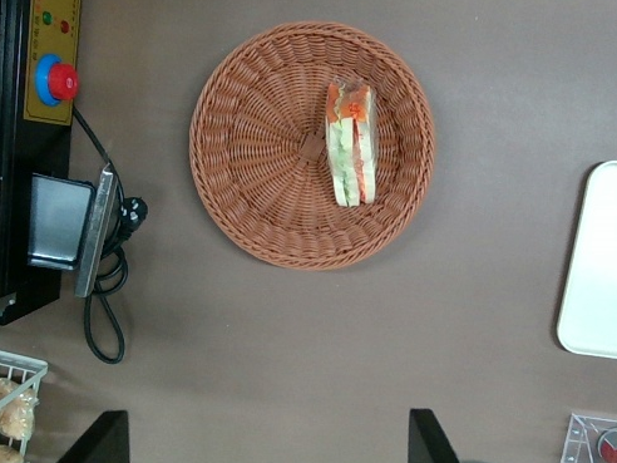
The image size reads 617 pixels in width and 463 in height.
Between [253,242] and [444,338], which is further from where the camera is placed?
[444,338]

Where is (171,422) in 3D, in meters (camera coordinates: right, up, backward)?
(-0.189, -0.264, -0.689)

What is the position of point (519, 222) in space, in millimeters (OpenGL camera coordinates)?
(281, 12, -630)

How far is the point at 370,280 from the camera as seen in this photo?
649 millimetres

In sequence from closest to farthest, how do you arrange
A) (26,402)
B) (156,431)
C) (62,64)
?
(62,64)
(26,402)
(156,431)

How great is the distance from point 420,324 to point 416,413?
53.5 centimetres

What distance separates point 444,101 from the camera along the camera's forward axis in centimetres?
61.3

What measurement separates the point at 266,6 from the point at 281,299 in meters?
0.376

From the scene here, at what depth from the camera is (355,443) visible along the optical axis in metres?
0.681

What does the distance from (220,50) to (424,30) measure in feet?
0.853

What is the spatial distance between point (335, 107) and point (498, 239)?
28.8cm

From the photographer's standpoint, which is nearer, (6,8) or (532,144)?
(6,8)

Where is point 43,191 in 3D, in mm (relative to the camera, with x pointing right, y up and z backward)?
(-298, 46, -563)

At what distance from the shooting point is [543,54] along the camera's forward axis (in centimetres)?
60.0

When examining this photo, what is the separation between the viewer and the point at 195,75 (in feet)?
2.038

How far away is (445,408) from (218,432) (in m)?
0.317

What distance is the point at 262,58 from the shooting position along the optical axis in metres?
0.579

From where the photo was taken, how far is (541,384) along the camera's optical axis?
0.659 meters

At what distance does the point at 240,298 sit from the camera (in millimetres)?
660

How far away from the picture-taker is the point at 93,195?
0.572 m

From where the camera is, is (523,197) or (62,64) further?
(523,197)

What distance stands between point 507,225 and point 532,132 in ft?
0.411

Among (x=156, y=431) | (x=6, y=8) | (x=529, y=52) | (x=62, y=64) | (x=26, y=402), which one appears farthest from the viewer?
(x=156, y=431)
